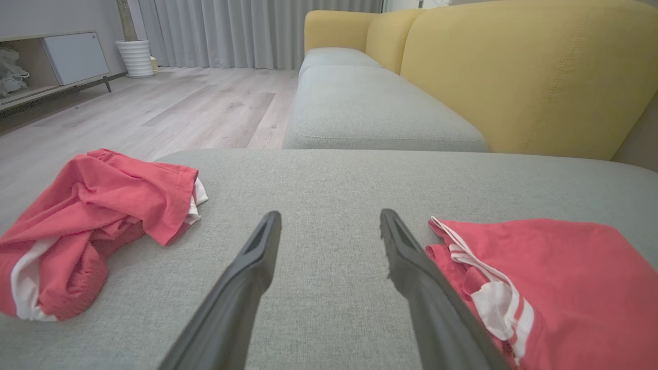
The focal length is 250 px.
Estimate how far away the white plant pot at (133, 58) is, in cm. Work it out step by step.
True span ~ 28.5 cm
Opposite edges: (123, 60), (150, 55)
Span in the image = sqrt((150 - 123)**2 + (60 - 55)**2) = 27 px
Distance = focal length * true span / span in the image = 250 * 28.5 / 27 = 263.9 cm
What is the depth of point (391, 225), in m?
0.094
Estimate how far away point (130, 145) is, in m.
1.314
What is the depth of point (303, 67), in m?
1.700
